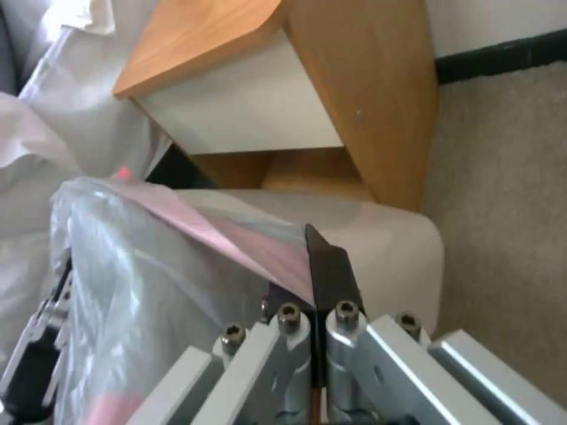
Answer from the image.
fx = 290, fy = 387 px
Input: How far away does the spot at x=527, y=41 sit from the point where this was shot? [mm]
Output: approx. 520mm
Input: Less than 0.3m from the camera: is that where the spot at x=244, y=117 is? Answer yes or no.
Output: no
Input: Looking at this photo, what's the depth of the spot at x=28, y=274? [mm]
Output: approx. 431mm
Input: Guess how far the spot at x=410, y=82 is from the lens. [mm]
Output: approx. 509mm
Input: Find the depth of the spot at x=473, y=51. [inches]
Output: approx. 22.5in
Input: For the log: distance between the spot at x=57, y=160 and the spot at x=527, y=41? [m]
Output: approx. 0.804m
